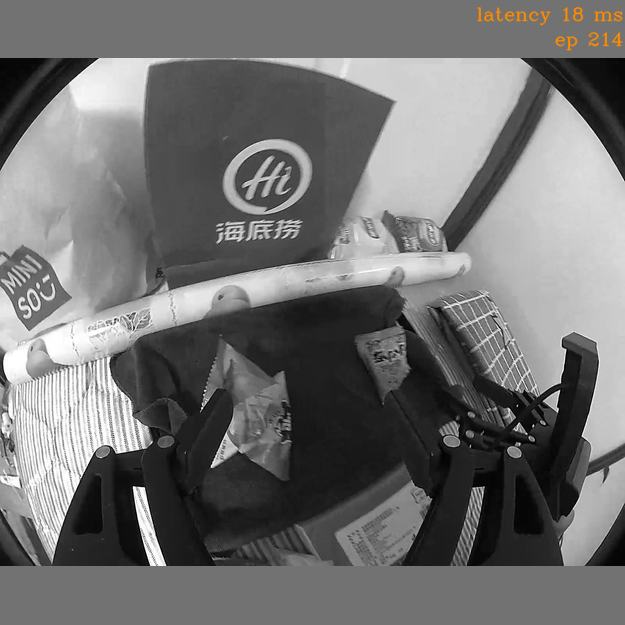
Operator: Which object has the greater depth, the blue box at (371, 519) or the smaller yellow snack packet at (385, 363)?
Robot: smaller yellow snack packet
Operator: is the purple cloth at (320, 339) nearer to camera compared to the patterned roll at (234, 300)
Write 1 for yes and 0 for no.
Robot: 0
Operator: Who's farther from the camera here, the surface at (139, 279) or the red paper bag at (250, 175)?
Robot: surface at (139, 279)
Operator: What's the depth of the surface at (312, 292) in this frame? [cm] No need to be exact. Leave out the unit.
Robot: 28
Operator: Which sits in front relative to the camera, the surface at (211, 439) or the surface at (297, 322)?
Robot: surface at (211, 439)
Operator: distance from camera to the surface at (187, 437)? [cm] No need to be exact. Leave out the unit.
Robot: 7
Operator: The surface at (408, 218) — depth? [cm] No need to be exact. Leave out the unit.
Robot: 45
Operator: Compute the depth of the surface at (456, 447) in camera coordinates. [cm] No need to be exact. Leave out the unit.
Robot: 7
